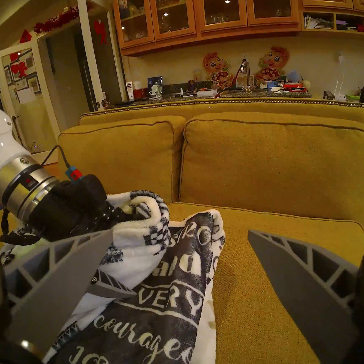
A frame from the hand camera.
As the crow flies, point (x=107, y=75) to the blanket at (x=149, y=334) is 2488 mm.
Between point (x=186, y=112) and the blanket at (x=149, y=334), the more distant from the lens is point (x=186, y=112).
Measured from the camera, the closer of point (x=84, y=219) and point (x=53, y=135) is point (x=84, y=219).
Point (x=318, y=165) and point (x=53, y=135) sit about 3872 mm from each other.
